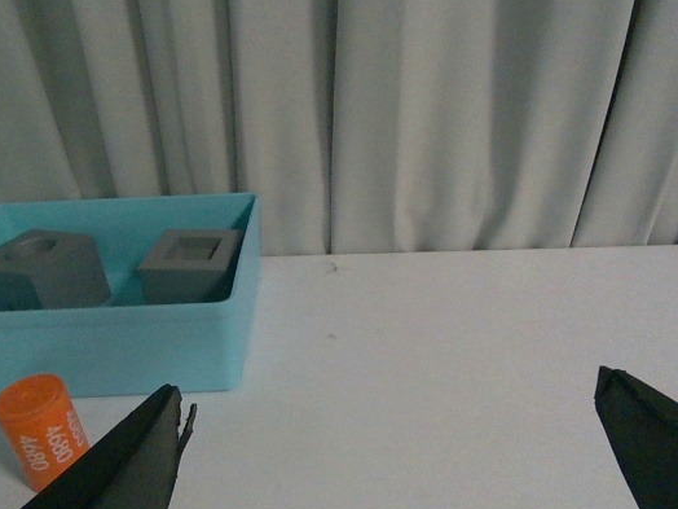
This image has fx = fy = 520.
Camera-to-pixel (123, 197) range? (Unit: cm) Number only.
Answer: 61.3
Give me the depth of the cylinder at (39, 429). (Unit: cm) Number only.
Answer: 34.4
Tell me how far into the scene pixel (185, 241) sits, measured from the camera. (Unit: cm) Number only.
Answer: 55.1
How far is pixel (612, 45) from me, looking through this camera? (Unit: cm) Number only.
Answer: 54.6
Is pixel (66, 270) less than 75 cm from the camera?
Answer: yes
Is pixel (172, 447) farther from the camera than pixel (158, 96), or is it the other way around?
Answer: pixel (158, 96)
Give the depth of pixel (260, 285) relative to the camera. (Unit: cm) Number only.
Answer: 63.1
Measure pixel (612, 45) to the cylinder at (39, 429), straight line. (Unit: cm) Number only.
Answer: 62.9
